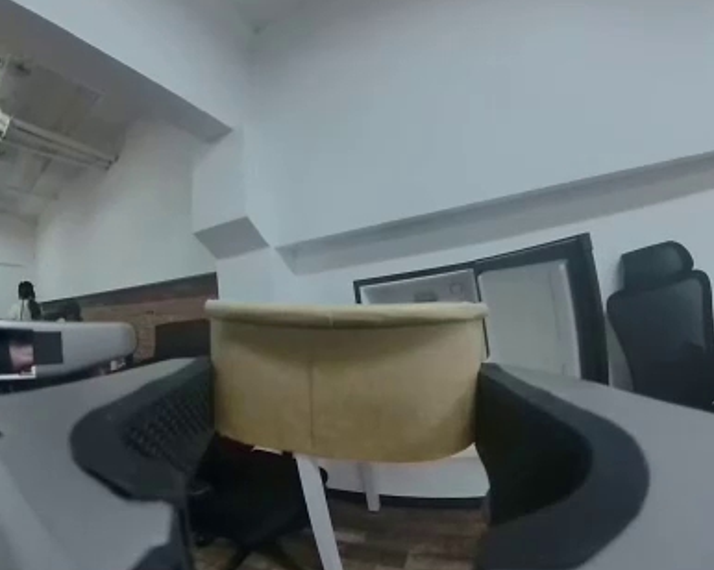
Question: How far do you reckon the tan container located at x=344, y=378 is from point x=431, y=160? Report lengths in metres. Number only.
Answer: 1.221

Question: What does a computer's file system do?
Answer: It organises how files are stored on a drive and found again later.

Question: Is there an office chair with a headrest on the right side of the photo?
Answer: Yes, a black chair with a headrest stands on the right.

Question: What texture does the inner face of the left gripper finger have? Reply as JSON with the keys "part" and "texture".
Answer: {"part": "left gripper finger", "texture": "bumpy grid"}

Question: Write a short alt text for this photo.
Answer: Gripper holding a tan container in an office

